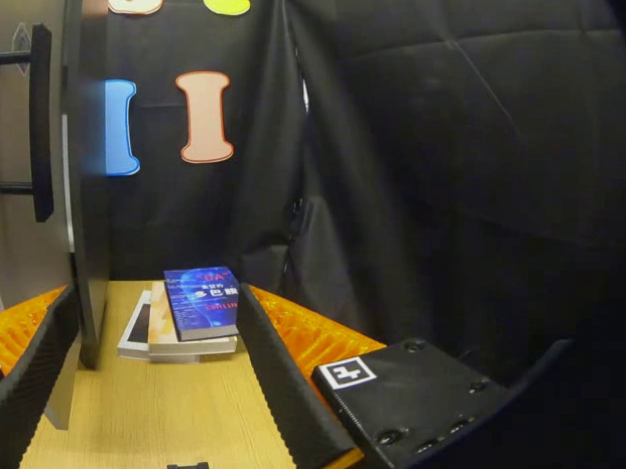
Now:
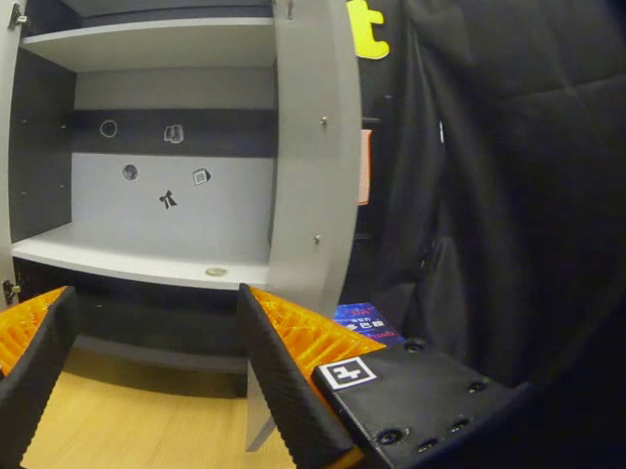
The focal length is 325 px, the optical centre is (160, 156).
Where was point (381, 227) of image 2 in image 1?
[238, 188]
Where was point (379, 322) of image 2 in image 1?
[232, 289]
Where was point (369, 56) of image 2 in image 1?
[226, 12]
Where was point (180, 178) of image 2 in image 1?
hidden
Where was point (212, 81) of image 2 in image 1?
hidden
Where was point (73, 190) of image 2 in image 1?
out of view
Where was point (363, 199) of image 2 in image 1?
[216, 160]
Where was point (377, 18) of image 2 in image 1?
out of view
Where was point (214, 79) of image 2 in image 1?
hidden
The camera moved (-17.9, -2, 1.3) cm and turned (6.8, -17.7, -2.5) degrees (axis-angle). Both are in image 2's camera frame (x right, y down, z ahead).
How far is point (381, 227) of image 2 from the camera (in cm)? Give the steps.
In image 1: (238, 188)
Lens distortion: too large to triangulate
Depth by eye ≈ 86.4 cm
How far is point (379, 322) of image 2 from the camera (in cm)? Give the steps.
In image 1: (232, 289)
Lens distortion: too large to triangulate
Depth by eye ≈ 55.6 cm
